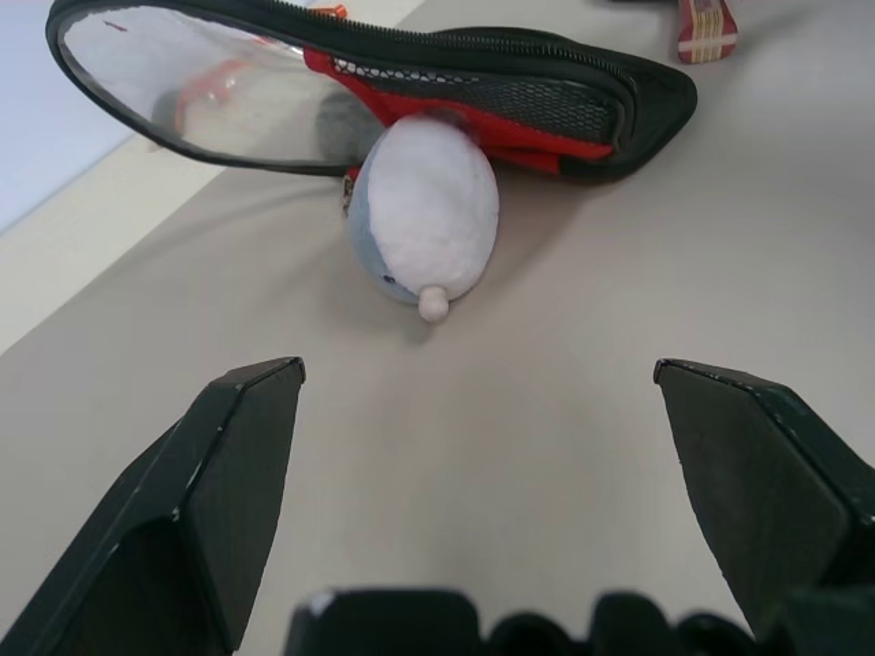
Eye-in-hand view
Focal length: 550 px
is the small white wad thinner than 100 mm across yes
